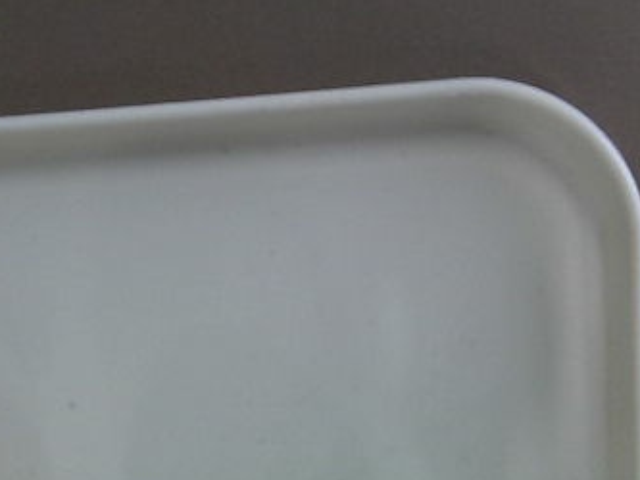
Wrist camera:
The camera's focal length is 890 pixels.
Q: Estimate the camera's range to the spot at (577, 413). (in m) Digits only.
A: 0.192
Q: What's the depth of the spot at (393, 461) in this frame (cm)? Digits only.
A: 19.5
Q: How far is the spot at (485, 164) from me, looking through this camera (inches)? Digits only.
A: 7.3
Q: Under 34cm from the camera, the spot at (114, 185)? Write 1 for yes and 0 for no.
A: 1
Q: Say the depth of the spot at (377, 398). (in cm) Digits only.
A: 19.3
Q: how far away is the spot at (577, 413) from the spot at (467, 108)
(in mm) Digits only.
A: 70
